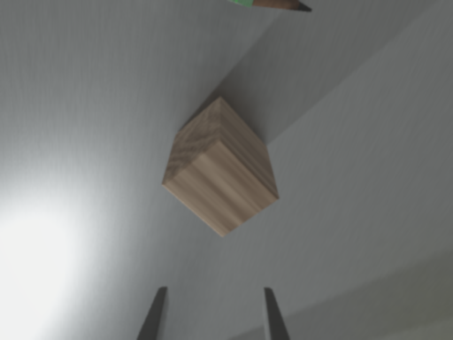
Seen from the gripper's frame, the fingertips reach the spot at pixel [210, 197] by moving 0 centimetres left, 1 centimetre up and 6 centimetres forward.
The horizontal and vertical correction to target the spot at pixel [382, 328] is 16 centimetres right and 20 centimetres down.
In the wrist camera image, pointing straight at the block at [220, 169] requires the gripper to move up.
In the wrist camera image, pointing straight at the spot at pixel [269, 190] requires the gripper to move up.
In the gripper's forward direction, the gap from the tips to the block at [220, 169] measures 6 centimetres.
